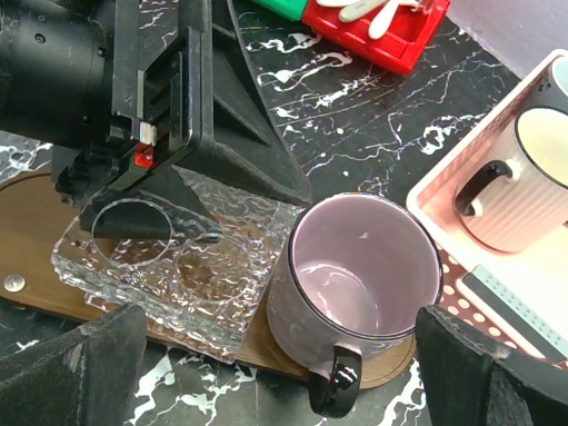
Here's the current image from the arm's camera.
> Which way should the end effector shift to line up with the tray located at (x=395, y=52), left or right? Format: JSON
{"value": "right"}
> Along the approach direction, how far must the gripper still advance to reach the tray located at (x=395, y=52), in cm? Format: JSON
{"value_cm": 37.1}
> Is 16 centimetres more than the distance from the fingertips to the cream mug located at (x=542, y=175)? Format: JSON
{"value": false}
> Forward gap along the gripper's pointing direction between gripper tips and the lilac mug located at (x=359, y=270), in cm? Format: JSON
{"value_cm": 12.7}
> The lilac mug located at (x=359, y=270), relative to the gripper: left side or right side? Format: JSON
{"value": "right"}
